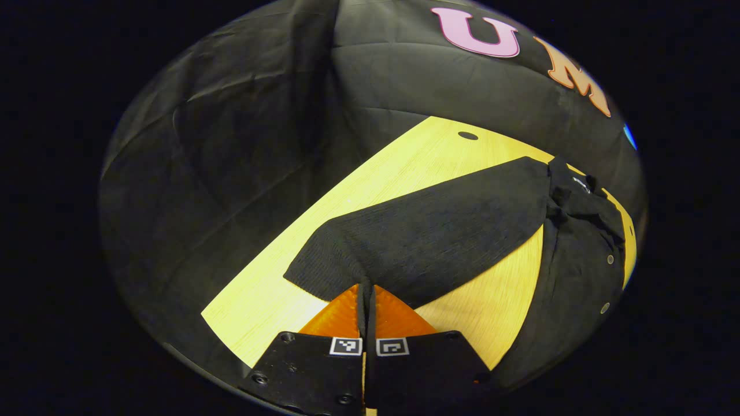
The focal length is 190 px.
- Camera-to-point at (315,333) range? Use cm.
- Around 7.0 cm.
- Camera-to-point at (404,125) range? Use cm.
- Around 59.1 cm.
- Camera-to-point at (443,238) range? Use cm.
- Around 16.7 cm.
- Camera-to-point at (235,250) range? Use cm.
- Around 40.7 cm.
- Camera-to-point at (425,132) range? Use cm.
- Around 36.2 cm.
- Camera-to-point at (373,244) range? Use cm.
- Around 16.9 cm.
